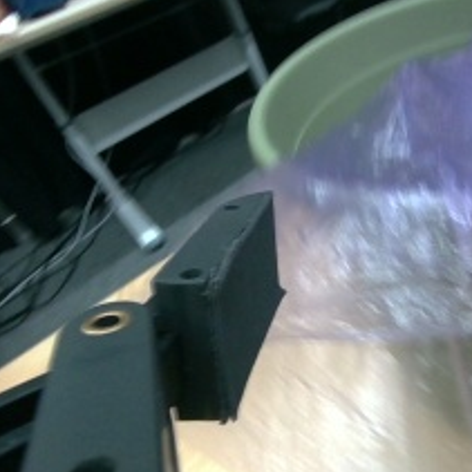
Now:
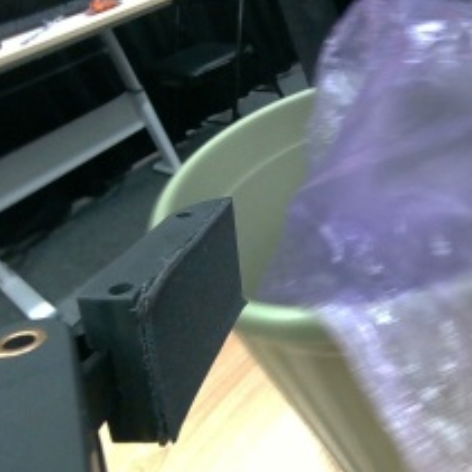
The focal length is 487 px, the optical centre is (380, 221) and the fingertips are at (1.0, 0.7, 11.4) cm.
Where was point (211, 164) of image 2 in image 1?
[300, 80]
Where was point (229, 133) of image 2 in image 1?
[319, 46]
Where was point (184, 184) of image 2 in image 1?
[272, 101]
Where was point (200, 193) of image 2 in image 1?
[289, 112]
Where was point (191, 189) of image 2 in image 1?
[280, 107]
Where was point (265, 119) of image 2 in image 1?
[358, 33]
